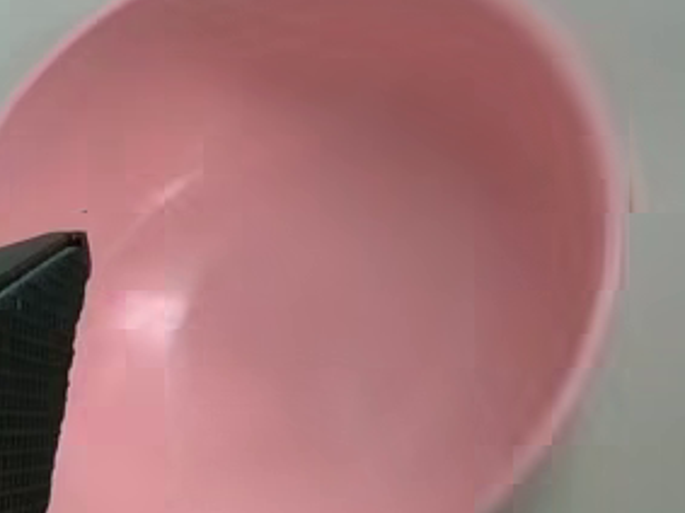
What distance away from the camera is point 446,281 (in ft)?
0.677

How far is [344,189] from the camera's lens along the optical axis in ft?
0.727

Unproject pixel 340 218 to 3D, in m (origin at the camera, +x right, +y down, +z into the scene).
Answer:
(-0.001, -0.009, 0.220)

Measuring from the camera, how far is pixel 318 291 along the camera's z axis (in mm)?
217

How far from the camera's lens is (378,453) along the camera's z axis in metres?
0.197

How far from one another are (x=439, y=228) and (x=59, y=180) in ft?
0.294

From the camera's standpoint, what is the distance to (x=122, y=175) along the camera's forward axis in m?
0.229

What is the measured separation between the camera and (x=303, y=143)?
227mm

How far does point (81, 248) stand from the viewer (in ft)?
0.332

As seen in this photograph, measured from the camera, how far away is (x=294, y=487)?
7.89 inches

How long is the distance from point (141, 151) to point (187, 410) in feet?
0.207

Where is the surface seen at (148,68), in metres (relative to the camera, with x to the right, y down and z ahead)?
(-0.046, -0.045, 0.224)

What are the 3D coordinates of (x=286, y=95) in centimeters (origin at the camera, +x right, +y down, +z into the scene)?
(-1.3, -3.9, 22.8)

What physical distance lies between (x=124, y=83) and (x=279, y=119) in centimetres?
3.8

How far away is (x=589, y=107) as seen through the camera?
17.7 cm
